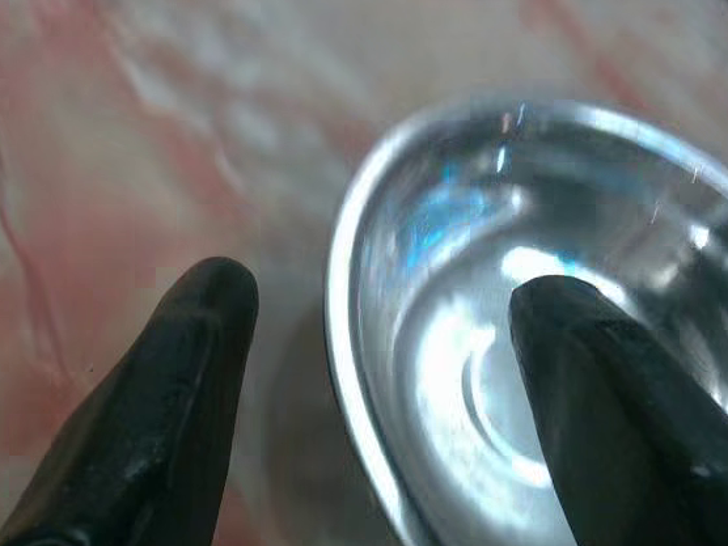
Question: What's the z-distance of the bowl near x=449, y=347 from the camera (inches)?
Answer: 6.1

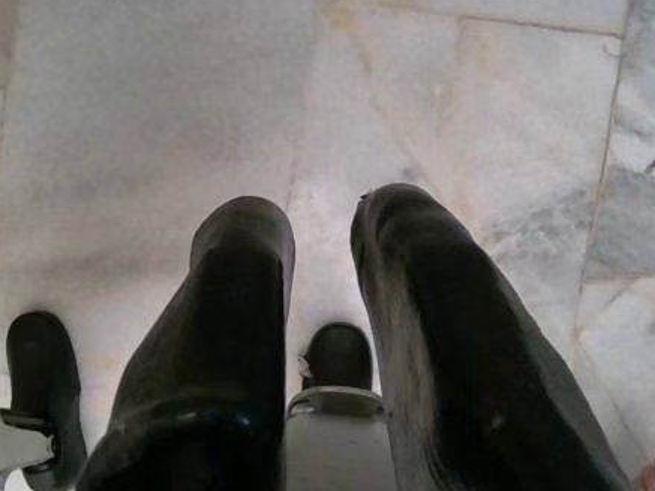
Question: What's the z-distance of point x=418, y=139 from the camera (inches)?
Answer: 26.1

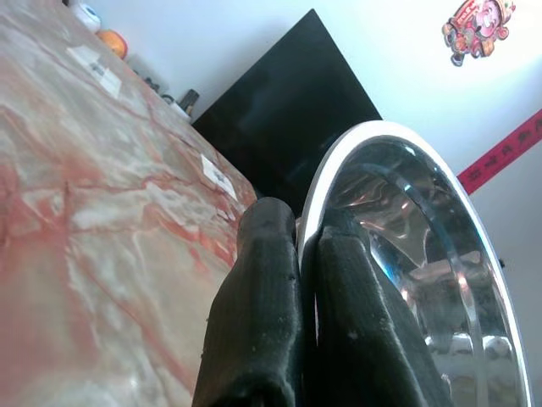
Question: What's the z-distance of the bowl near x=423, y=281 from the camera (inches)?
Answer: 7.1

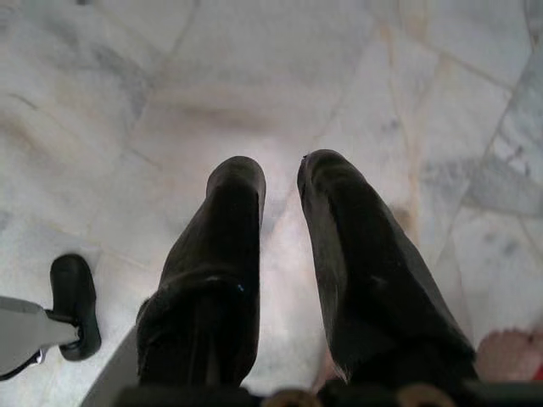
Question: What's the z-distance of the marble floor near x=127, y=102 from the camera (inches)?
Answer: 25.7

